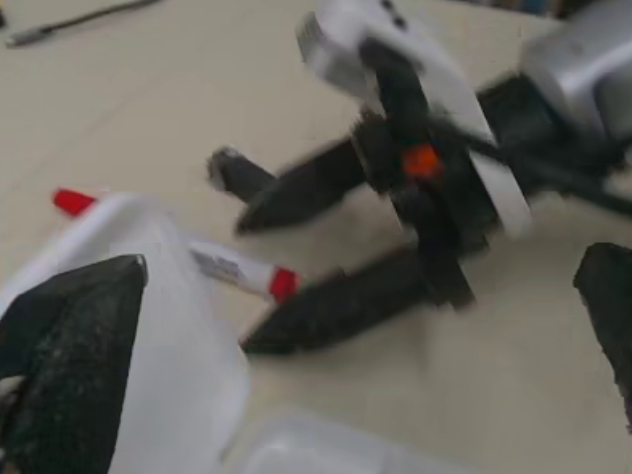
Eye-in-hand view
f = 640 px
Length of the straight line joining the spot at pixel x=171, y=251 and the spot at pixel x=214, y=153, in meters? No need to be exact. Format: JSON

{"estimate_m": 0.16}

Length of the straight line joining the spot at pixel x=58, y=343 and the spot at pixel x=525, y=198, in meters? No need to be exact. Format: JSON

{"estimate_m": 0.18}

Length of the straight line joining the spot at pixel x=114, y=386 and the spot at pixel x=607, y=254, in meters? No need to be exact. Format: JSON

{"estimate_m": 0.07}

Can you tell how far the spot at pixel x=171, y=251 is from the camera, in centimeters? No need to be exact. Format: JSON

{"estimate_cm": 19}

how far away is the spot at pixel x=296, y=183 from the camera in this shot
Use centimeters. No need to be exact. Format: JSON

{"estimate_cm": 29}

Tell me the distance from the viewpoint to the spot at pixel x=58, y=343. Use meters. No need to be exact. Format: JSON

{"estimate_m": 0.07}

